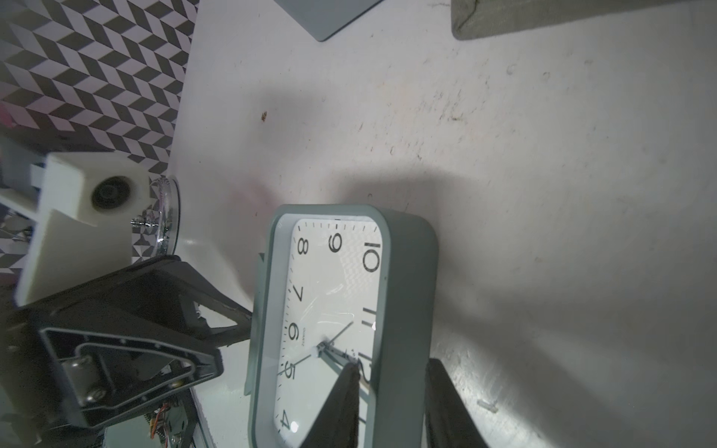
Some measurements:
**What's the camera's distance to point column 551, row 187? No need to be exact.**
~10 cm

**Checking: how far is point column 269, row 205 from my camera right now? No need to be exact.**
~23 cm

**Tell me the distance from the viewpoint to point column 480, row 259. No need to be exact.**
~12 cm

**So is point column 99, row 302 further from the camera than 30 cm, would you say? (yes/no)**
no

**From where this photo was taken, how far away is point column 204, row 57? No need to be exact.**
~39 cm

